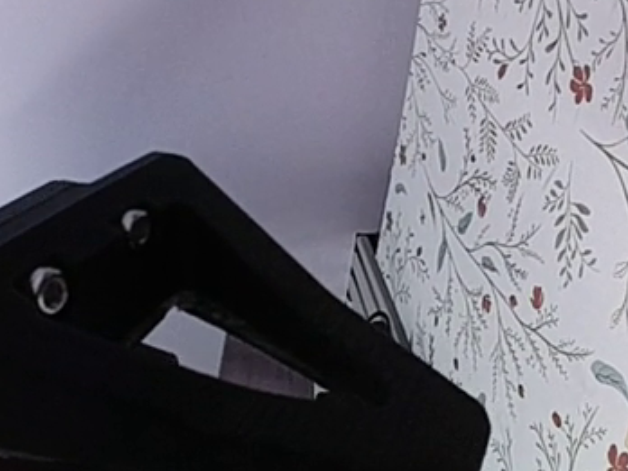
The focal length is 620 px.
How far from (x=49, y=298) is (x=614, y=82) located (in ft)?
0.751

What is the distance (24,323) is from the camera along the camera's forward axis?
7.5cm

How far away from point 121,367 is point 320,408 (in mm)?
28

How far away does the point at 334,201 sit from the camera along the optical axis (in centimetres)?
61.7

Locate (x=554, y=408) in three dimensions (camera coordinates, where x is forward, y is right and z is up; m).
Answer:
(0.266, 0.114, -0.079)

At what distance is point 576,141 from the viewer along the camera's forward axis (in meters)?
0.258

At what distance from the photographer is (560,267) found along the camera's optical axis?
271 mm

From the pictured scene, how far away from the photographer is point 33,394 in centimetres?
7.0

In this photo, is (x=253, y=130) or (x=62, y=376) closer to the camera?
(x=62, y=376)

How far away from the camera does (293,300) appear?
9.8 cm

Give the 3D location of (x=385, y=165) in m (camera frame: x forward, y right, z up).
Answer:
(0.600, 0.070, 0.069)

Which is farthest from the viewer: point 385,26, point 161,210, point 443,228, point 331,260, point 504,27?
point 331,260

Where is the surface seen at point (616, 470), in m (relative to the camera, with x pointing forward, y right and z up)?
(0.214, 0.123, -0.090)

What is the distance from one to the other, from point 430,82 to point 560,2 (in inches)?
7.01

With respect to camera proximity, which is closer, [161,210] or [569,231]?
[161,210]

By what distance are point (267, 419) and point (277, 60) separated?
0.484m

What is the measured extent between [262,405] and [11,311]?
3.7cm

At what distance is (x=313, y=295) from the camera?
100 millimetres

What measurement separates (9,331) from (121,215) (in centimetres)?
2.9

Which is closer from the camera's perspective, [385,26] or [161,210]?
[161,210]

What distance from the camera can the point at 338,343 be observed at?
0.310ft

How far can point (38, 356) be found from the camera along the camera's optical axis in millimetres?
73

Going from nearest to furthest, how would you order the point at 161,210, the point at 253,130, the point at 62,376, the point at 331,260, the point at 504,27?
the point at 62,376, the point at 161,210, the point at 504,27, the point at 253,130, the point at 331,260
